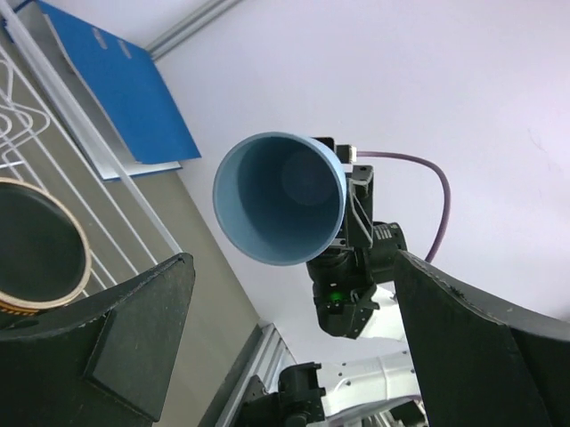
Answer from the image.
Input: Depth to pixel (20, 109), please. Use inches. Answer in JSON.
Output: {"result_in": 18.9}
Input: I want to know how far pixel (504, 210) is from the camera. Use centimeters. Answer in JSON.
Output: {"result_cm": 76.4}
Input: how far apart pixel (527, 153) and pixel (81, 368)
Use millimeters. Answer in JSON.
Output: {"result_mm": 883}
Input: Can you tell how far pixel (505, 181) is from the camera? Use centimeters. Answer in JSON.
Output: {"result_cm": 75.5}
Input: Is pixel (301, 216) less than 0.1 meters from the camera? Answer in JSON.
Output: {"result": false}
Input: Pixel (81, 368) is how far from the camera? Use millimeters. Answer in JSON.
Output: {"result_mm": 72}
